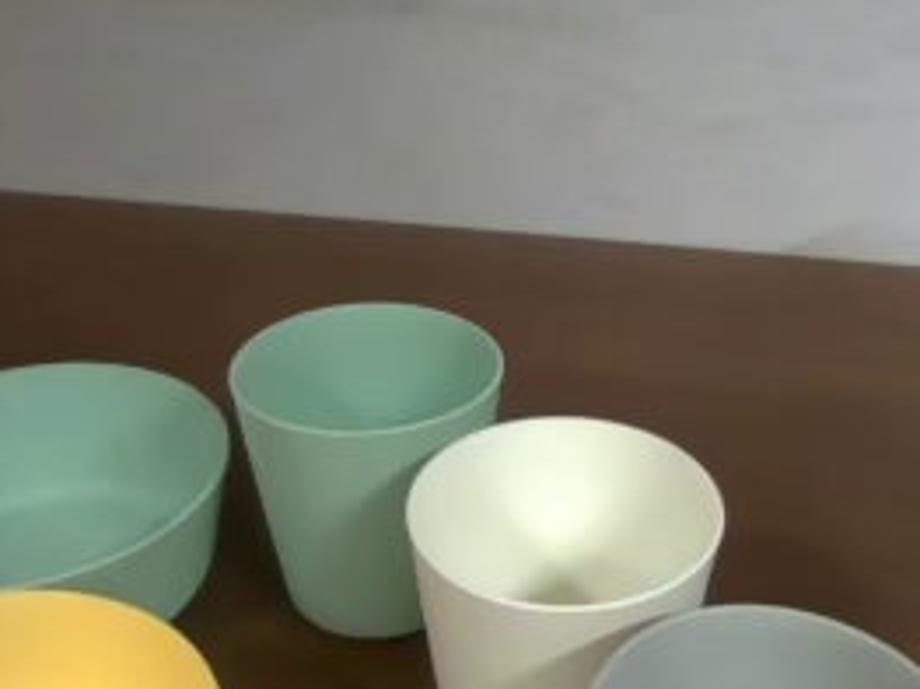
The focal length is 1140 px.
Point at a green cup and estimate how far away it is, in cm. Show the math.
Location: (362, 379)
Opposite edges: (367, 306), (367, 634)
Size in the image = 634 - 306 = 328 px
Physical size ≈ 10.3 cm
Depth = focal length · physical size / size in the image = 1140 · 10.3 / 328 = 35.8 cm
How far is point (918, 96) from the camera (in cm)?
57.3
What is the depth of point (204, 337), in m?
0.515
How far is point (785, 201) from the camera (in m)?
0.607
